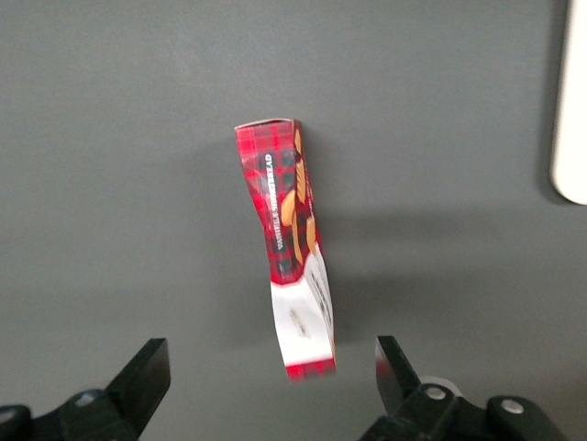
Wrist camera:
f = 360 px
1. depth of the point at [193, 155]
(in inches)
About 13.9 inches
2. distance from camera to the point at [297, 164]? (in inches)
About 11.5 inches
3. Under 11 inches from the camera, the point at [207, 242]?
No
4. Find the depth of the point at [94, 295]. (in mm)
About 394 millimeters
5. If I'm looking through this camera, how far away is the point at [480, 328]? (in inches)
About 15.5 inches
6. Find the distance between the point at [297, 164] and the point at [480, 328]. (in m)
About 0.280 meters
